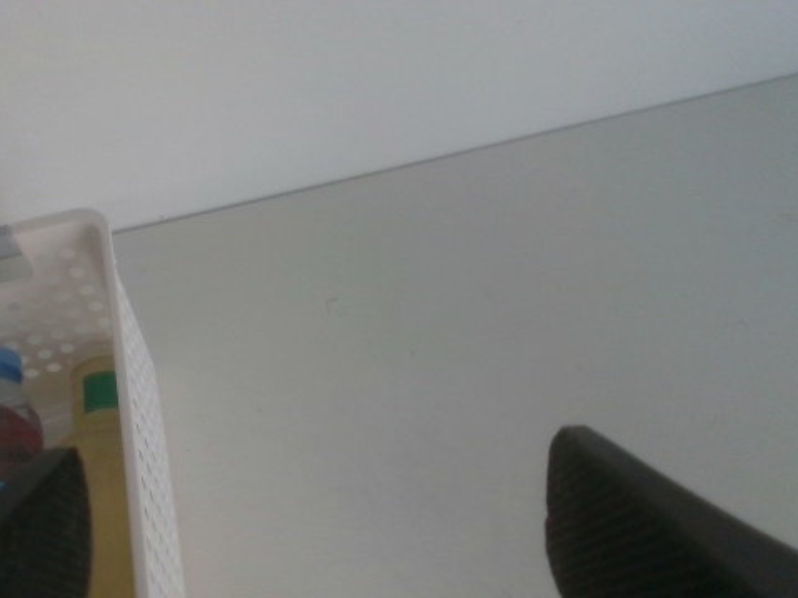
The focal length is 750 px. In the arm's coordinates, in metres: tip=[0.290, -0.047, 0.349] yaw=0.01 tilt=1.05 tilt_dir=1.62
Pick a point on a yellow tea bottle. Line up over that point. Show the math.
Yellow tea bottle: at (104, 482)
Spot straight below the gripper: below the image
Offset right in the image ~ -0.140 m
Offset up in the image ~ 0.138 m
Image right, in the arm's axes = (cos(yaw), sin(yaw)) = (cos(0.01), sin(0.01)) = (1.000, 0.010)
Image up, in the arm's axes = (-sin(yaw), cos(yaw)) = (-0.010, 1.000)
Move = offset right * image right + offset up * image up = -0.140 * (1.000, 0.010) + 0.138 * (-0.010, 1.000) = (-0.141, 0.137) m
Target = tip + move = (0.290, -0.047) + (-0.141, 0.137) = (0.149, 0.090) m
Length of the move = sqrt((-0.141)**2 + 0.137**2) = 0.197 m
Already lined up (within 0.02 m)? 0.197 >= 0.02, so no
